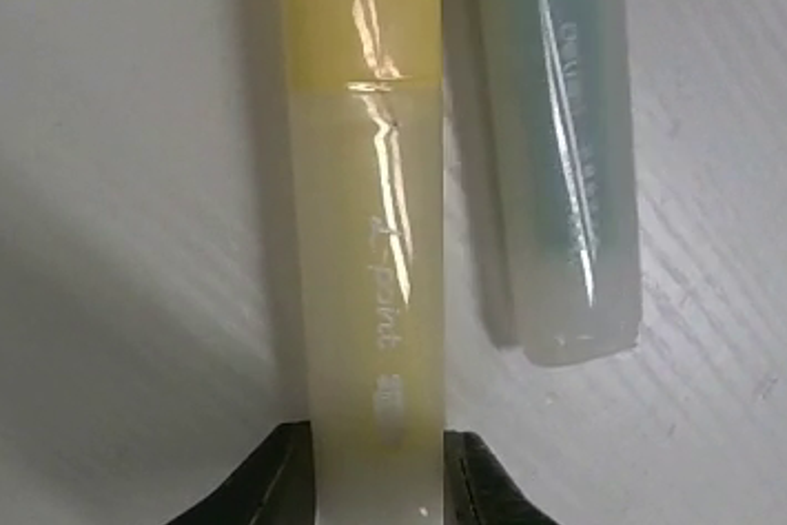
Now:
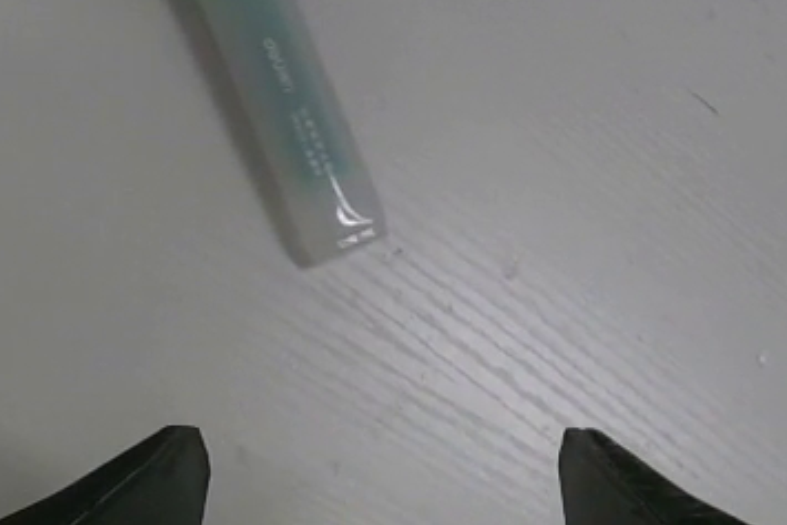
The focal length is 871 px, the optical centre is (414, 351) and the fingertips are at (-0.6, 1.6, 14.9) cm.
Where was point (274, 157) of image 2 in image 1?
[510, 196]
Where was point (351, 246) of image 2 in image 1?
[588, 347]
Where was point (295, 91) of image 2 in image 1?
[584, 115]
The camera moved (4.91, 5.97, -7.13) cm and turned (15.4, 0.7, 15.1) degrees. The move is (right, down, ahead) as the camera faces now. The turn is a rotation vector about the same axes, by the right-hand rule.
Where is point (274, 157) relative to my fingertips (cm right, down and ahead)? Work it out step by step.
Match in image 1: (510, 196)
Lens distortion: small
Without the rotation = (510, 196) rotated by (-15.4, -0.7, -15.1) degrees = (486, 411)
Disparity in y = 411 - 157 = 254 px
Pixels from centre = 411 - 351 = 60 px
Depth = (focal length * move down - pixels from centre * move ahead) / disparity = (871 * 5.97 - 60 * (-7.13)) / 254 = (5199.87 - (-427.8)) / 254 = 5627.67 / 254 = 22.2 cm
Right of the camera = (x - centre x) * depth / focal length = (274 - 414) * 22.2 / 871 = -3.6 cm
Down from the camera = (y - centre y) * depth / focal length = (157 - 351) * 22.2 / 871 = -4.9 cm
From the fingertips = (right, down, depth) - fingertips = (-3.6, -4.9, 22.2) - (-0.6, 1.6, 14.9) = (-3.0, -6.5, 7.3) cm
Between the fingers? no
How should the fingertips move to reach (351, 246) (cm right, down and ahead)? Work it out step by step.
Match in image 1: (588, 347)
Lens distortion: small
Without the rotation = (588, 347) rotated by (-15.4, -0.7, -15.1) degrees = (606, 537)
Disparity in y = 537 - 246 = 291 px
Pixels from centre = 537 - 351 = 186 px
Depth = (focal length * move down - pixels from centre * move ahead) / disparity = (871 * 5.97 - 186 * (-7.13)) / 291 = (5199.87 - (-1326.18)) / 291 = 6526.05 / 291 = 22.4 cm
Right of the camera = (x - centre x) * depth / focal length = (351 - 414) * 22.4 / 871 = -1.6 cm
Down from the camera = (y - centre y) * depth / focal length = (246 - 351) * 22.4 / 871 = -2.7 cm
From the fingertips = (right, down, depth) - fingertips = (-1.6, -2.7, 22.4) - (-0.6, 1.6, 14.9) = (-1.0, -4.3, 7.5) cm
Between the fingers? no
